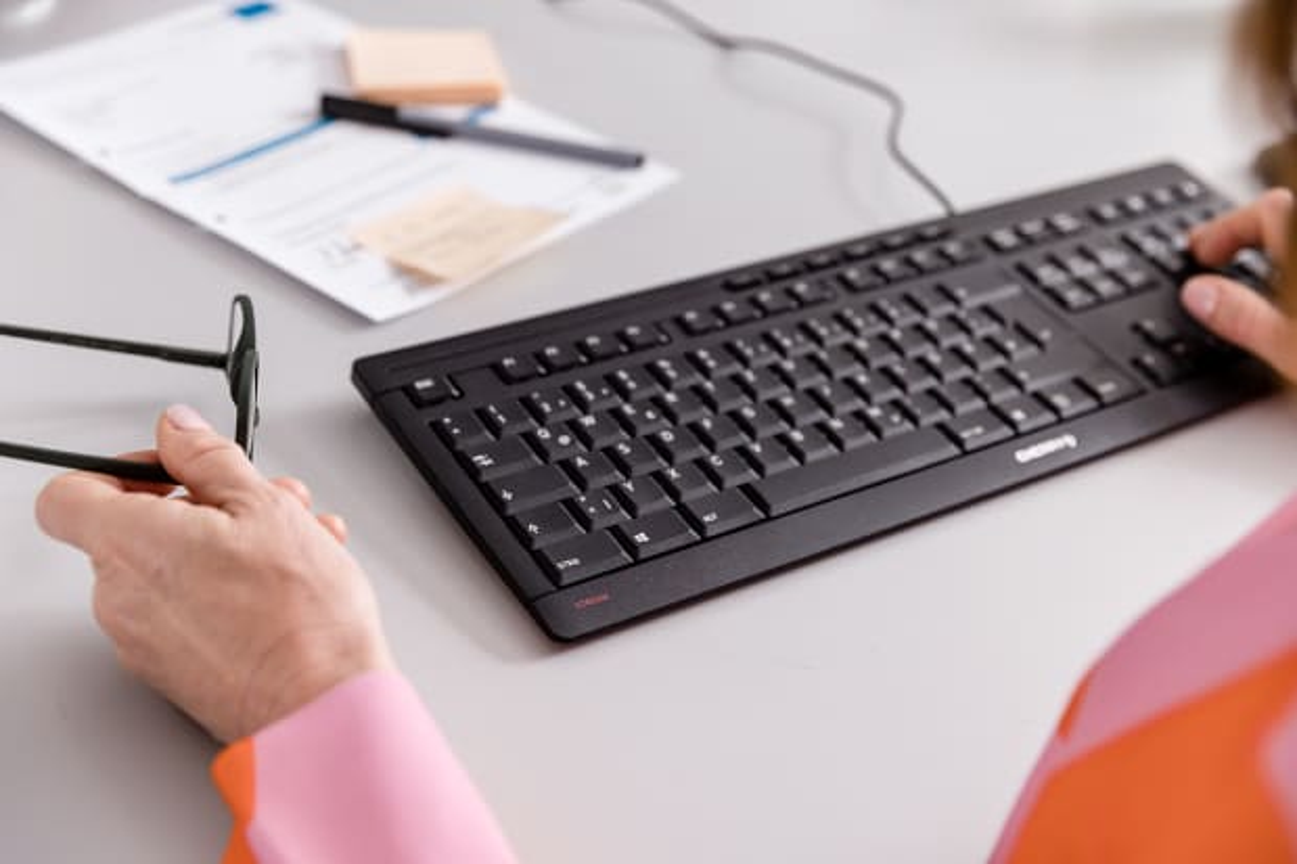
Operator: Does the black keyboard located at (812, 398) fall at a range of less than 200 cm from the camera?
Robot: Yes.
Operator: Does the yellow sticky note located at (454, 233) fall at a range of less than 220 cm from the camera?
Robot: Yes.
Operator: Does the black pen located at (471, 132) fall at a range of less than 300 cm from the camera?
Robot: Yes.
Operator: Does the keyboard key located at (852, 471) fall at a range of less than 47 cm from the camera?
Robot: No.
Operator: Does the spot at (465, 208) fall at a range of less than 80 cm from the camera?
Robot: No.
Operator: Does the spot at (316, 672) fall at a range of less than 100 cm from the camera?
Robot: Yes.
